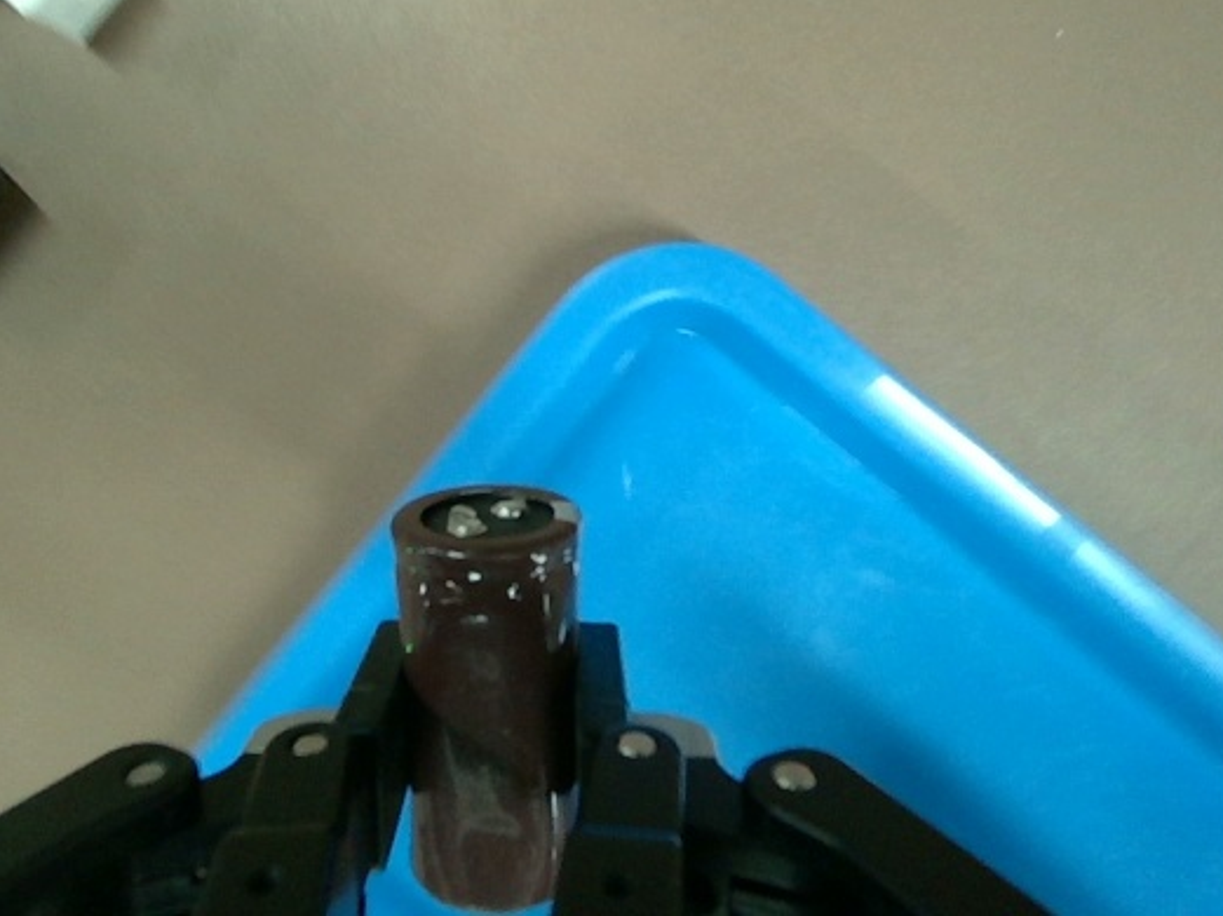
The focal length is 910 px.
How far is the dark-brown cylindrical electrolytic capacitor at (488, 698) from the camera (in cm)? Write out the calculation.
Actual size ~ 2.4 cm
Edges: (416, 698), (576, 698)
Size in pixels = 576 - 416 = 160 px
Depth = focal length * actual size / size in pixels = 910 * 2.4 / 160 = 13.7 cm
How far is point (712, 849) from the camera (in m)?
0.11
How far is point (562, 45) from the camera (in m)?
0.25
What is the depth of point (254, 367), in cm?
27.2
